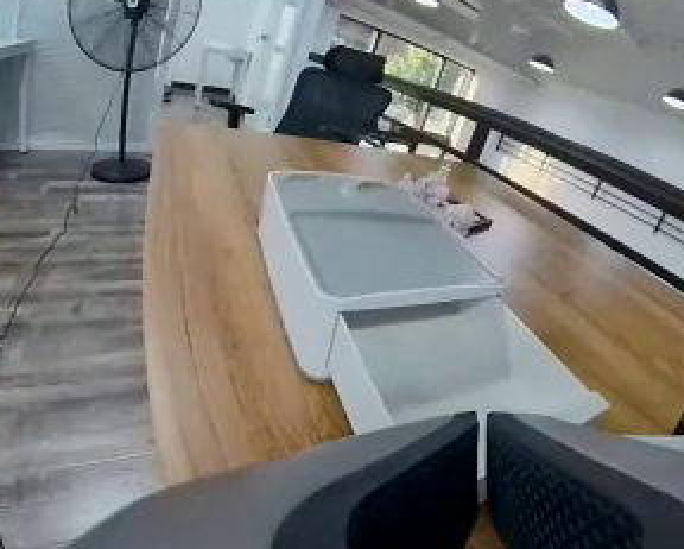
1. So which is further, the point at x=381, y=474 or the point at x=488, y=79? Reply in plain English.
I think the point at x=488, y=79.
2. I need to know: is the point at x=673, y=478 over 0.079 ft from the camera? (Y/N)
Y.
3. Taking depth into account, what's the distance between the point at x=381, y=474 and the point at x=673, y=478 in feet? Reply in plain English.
Around 0.2 ft, point to point.
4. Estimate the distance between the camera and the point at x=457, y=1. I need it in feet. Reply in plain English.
Its depth is about 15.3 ft.
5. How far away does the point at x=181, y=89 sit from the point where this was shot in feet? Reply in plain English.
Roughly 14.4 ft.
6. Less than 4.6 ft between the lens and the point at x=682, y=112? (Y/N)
N.
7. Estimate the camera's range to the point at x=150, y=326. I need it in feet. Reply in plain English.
About 1.1 ft.
